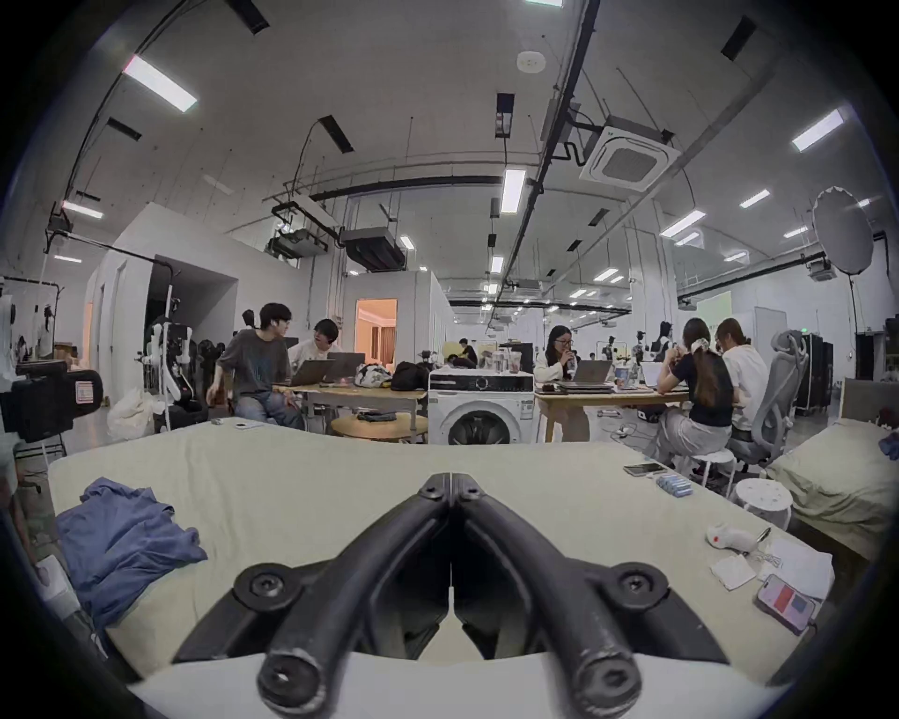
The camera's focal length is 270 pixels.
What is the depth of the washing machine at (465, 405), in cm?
149.5
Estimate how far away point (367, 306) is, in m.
6.582
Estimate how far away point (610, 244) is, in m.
6.429
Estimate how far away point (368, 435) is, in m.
1.621
